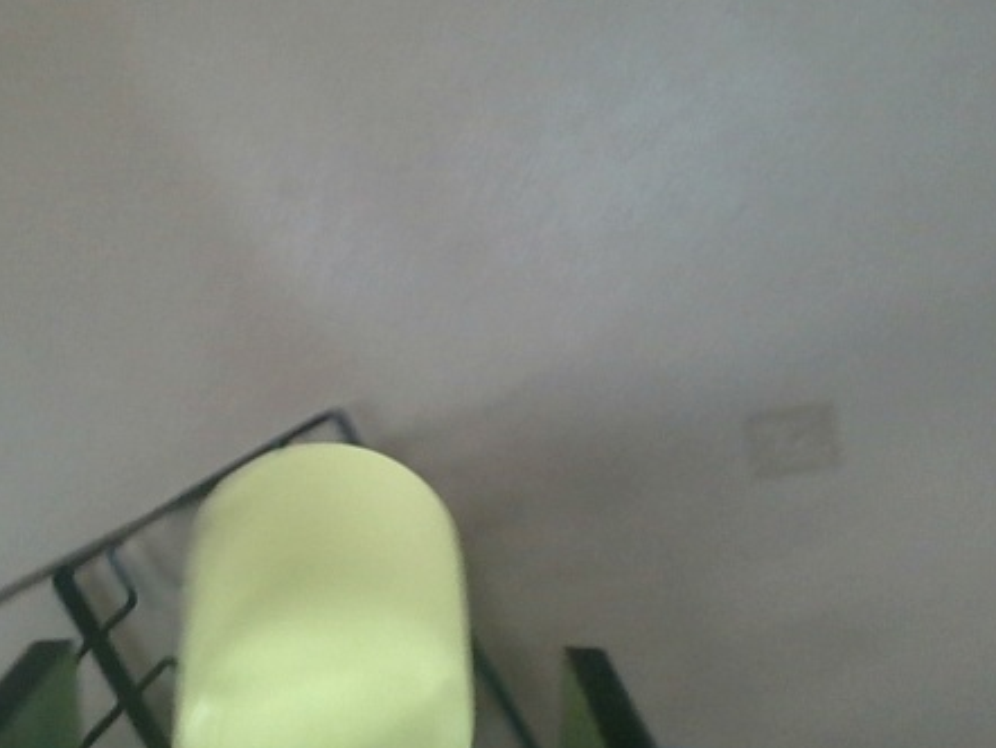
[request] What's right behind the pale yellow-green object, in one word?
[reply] Rack
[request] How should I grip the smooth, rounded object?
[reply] Close the jaws gently on its two sides and lift it slowly so that it doesn't slip or catch on anything.
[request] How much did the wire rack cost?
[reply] Can't tell from the photo.
